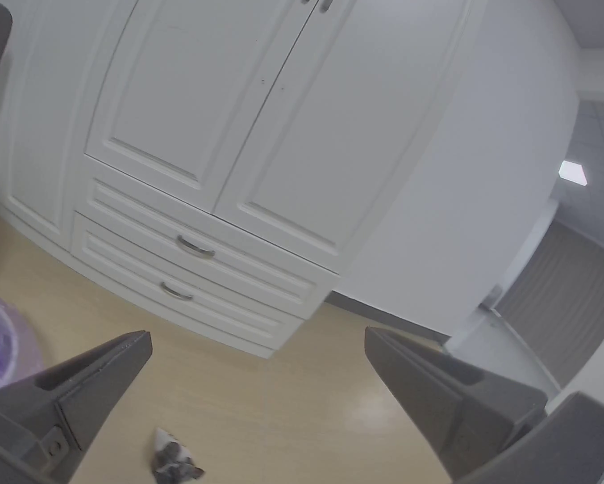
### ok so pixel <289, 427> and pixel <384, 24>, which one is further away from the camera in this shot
Pixel <289, 427>

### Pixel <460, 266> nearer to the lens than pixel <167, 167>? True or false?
False

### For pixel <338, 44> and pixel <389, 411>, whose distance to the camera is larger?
Pixel <389, 411>

